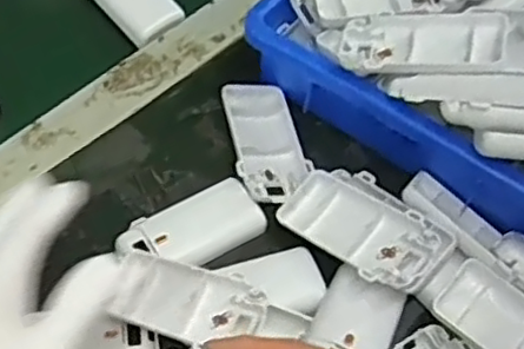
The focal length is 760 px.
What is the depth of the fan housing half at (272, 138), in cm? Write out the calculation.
Edge pixels: (229, 84), (279, 205)
Real span ≈ 8.8 cm
Span in pixels = √((279 − 229)² + (205 − 84)²) = 131 px
Depth = focal length × real span / span in pixels = 760 × 8.8 / 131 = 51.1 cm
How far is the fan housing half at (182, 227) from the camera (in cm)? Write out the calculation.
Edge pixels: (116, 250), (246, 190)
Real span ≈ 9.0 cm
Span in pixels = √((246 − 116)² + (250 − 190)²) = 143 px
Depth = focal length × real span / span in pixels = 760 × 9.0 / 143 = 47.8 cm
